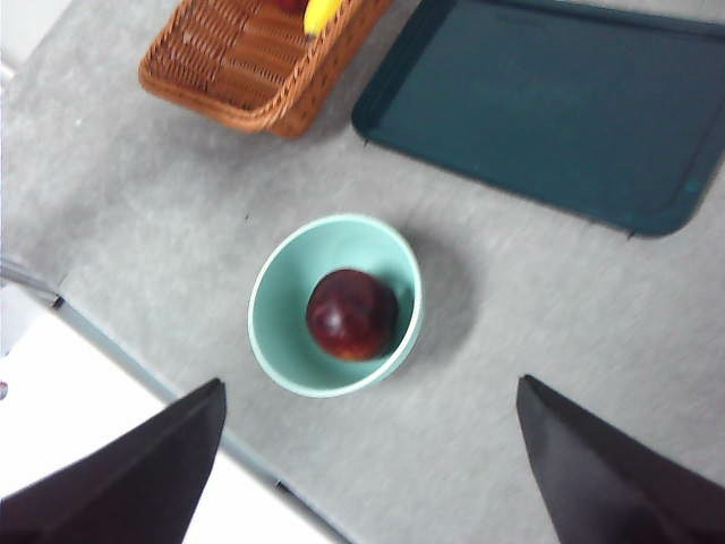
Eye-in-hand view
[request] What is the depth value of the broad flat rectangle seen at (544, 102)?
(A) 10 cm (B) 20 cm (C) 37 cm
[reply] C
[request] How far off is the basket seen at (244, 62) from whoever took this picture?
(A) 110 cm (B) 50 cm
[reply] B
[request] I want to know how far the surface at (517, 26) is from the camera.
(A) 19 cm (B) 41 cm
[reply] B
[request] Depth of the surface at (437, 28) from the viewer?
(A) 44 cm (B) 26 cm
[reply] A
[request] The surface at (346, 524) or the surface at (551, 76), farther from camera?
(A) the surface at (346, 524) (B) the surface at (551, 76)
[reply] B
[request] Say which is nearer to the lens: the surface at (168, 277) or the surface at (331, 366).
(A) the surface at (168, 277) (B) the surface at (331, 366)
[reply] B
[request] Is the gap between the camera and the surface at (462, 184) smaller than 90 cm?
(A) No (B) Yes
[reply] B
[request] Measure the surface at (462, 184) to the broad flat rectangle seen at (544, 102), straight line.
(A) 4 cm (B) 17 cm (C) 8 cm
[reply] C
